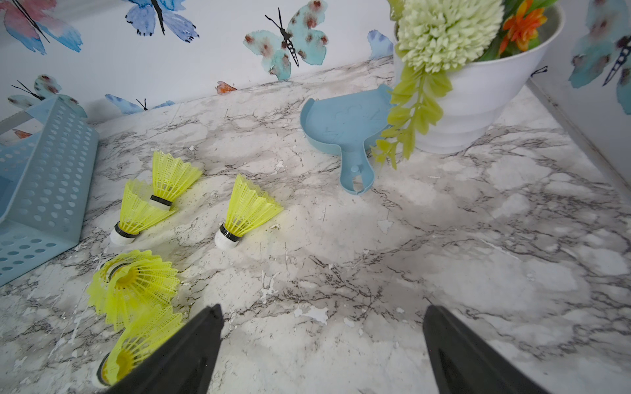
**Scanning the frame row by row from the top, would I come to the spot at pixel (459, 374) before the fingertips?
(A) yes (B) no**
B

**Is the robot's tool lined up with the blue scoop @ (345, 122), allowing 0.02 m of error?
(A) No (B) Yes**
A

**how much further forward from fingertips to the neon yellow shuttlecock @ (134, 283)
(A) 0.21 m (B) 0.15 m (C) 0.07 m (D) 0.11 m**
D

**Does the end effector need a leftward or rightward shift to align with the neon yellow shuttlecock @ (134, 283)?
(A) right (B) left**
B

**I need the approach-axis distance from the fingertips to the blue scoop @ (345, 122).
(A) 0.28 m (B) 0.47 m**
A

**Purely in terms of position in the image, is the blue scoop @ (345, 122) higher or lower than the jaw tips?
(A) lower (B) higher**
B

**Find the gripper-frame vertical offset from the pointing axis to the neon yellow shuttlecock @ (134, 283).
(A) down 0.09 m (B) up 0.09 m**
A

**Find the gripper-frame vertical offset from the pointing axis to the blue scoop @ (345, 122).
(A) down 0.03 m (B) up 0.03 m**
B

